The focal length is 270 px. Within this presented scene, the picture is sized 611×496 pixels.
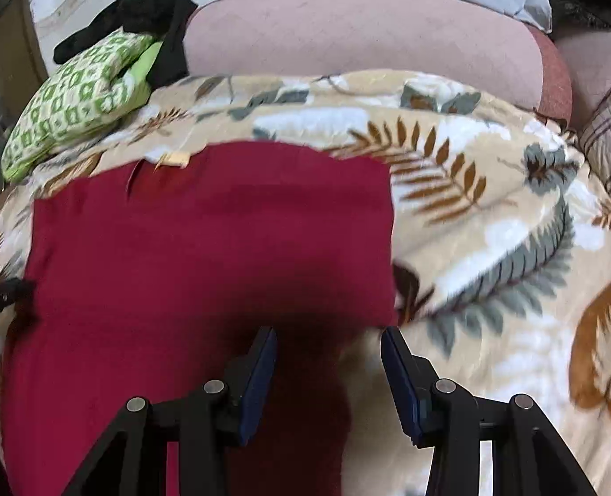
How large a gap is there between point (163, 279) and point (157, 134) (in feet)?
0.81

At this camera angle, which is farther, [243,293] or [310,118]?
[310,118]

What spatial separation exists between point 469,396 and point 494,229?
0.15 m

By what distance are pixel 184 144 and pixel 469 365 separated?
356 mm

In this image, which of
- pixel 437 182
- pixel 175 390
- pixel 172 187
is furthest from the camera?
pixel 172 187

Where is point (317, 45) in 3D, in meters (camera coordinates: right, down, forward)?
(0.012, -0.305, 0.329)

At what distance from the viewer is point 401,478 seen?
0.10 m

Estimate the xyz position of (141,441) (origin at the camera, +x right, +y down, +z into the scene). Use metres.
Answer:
(-0.046, 0.051, 0.050)

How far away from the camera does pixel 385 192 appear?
193mm

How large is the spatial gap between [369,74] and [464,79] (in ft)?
0.47

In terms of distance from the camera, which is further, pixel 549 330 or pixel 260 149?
pixel 260 149

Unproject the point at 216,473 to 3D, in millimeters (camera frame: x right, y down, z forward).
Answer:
(-21, 50, 44)

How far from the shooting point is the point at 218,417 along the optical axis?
66 millimetres

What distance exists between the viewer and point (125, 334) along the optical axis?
0.15 m

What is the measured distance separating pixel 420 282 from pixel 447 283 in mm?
19

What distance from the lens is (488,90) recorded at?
288 mm

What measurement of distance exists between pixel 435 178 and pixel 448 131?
3.36 inches

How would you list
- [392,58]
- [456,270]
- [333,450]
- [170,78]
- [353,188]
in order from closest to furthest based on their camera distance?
[333,450] → [456,270] → [353,188] → [392,58] → [170,78]

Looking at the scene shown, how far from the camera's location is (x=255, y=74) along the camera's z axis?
372 mm

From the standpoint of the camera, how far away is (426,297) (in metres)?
0.16

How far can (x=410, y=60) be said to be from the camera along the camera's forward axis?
0.30 m

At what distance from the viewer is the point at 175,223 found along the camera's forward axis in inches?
8.19

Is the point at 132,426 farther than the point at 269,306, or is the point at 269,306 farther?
the point at 269,306
